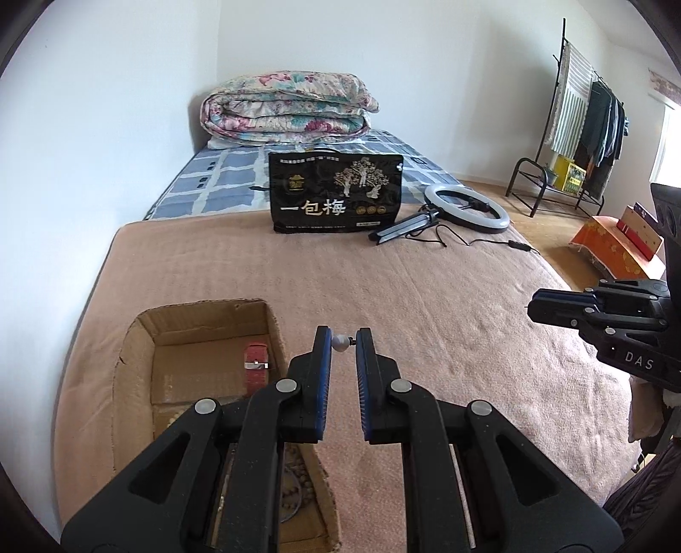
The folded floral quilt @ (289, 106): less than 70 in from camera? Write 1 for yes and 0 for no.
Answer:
1
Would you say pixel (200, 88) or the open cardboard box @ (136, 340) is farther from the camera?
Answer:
I think pixel (200, 88).
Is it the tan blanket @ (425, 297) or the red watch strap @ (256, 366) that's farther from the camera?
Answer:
The more distant is the tan blanket.
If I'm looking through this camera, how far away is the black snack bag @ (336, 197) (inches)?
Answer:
It's roughly 17.5 in from the lens.
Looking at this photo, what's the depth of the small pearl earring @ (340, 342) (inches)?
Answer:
Looks like 5.2 in.
